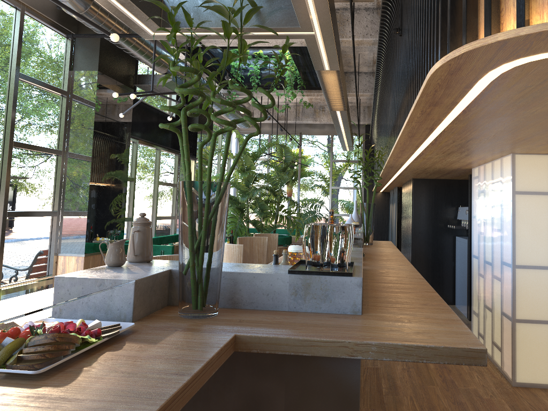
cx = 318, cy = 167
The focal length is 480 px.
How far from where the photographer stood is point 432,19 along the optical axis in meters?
2.12

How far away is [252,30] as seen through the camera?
2.26m

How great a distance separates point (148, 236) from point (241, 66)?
8914 millimetres

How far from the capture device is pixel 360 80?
404 inches

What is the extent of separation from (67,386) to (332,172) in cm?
1334

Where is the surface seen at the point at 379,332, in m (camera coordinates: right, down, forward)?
(0.21, 0.58, 1.68)

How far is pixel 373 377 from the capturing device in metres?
4.22

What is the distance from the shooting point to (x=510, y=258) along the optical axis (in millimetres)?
4250

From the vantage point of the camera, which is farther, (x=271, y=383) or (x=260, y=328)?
(x=271, y=383)

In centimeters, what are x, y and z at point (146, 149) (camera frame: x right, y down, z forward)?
(-327, -35, 901)

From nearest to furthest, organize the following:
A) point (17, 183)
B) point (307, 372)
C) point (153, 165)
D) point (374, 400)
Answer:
point (307, 372) < point (374, 400) < point (17, 183) < point (153, 165)

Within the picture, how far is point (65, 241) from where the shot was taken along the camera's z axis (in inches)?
250

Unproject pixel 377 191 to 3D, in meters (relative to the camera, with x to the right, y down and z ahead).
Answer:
(1.65, 0.68, 13.58)

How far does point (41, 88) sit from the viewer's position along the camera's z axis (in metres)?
6.05

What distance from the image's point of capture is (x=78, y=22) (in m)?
6.62

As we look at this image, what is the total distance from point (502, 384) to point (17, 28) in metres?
6.38

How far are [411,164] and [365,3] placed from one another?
2.71 m

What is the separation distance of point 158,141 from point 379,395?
6.87 metres

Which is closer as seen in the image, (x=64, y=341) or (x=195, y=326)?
(x=64, y=341)

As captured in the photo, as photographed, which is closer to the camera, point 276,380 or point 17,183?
point 276,380

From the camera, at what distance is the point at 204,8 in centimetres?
225

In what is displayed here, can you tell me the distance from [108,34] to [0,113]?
2.98 metres

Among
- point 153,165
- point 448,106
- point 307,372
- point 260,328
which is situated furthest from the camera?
point 153,165
